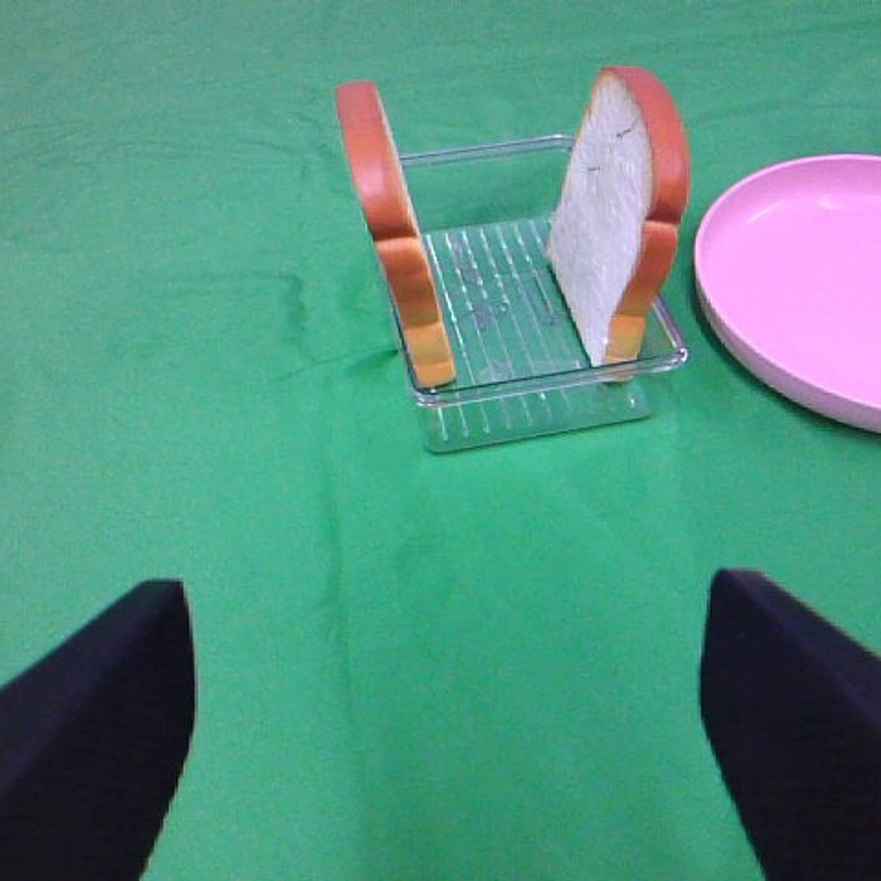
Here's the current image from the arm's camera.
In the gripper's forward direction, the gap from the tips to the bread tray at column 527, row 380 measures 28.8 cm.
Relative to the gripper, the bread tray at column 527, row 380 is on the right.
